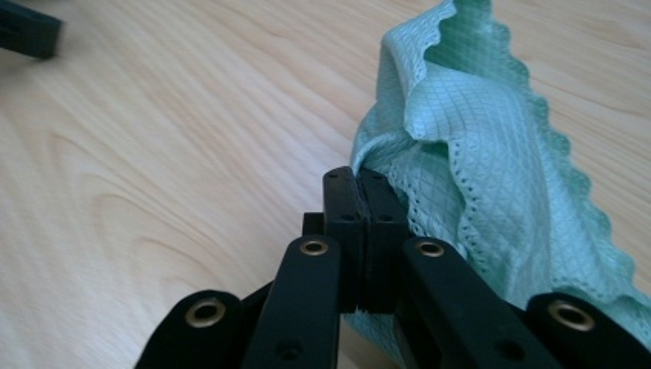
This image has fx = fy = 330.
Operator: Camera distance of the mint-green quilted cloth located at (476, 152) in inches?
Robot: about 3.4 inches
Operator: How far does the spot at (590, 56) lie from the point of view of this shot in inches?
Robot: about 8.0 inches
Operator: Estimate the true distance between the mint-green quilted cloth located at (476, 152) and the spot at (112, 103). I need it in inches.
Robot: about 6.9 inches
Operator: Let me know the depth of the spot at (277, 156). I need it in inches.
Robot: about 6.2 inches
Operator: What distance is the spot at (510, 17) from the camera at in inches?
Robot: about 8.8 inches
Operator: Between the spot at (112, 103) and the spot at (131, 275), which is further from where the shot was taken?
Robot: the spot at (112, 103)
